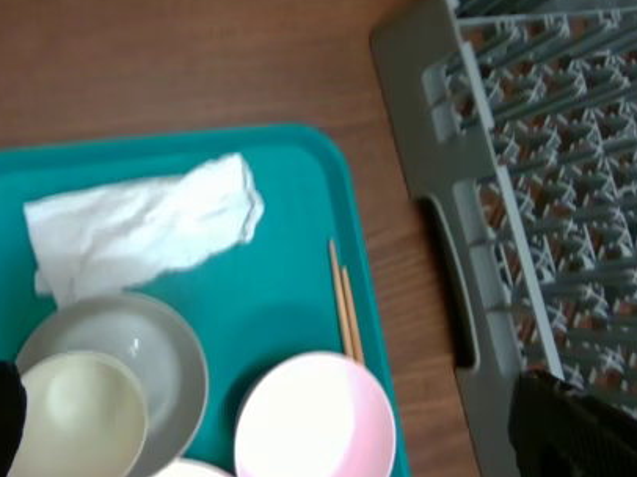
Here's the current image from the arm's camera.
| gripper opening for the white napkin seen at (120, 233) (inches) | 2.8 |
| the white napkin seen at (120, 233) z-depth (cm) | 36.6 |
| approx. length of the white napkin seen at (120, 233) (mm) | 166 |
